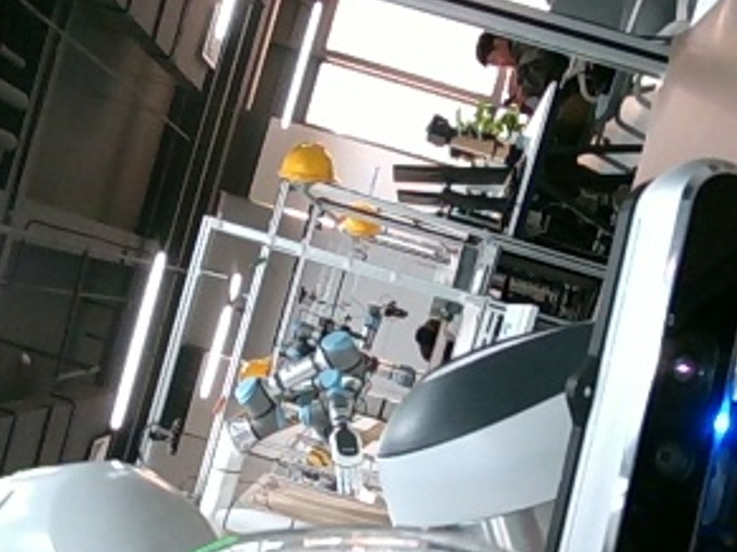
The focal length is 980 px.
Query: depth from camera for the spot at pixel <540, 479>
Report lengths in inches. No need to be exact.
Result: 10 inches, roughly.
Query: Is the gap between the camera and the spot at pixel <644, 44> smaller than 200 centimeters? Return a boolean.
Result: True
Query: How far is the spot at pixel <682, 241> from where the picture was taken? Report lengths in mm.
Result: Roughly 188 millimeters from the viewpoint.
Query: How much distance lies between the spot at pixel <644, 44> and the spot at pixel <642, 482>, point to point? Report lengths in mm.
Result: My estimate is 1306 millimeters.
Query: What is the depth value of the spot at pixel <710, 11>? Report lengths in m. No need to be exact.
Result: Roughly 1.23 meters.
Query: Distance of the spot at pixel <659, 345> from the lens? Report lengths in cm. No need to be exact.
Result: Around 19 centimeters.
